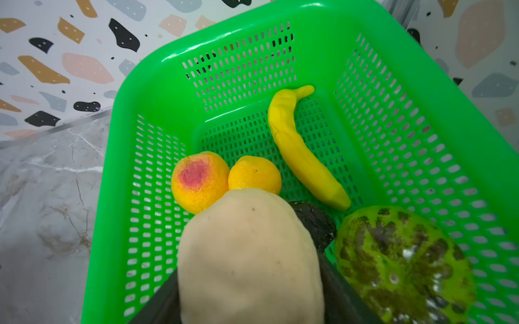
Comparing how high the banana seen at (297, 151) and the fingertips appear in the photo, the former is higher.
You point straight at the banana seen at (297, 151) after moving 4.5 cm to the right and 1.1 cm up.
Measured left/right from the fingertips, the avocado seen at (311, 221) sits 4.7 cm to the right.
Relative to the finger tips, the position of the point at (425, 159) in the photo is higher.
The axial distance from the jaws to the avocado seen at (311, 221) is 4.7 cm.
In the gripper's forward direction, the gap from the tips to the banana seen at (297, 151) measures 10.8 cm.
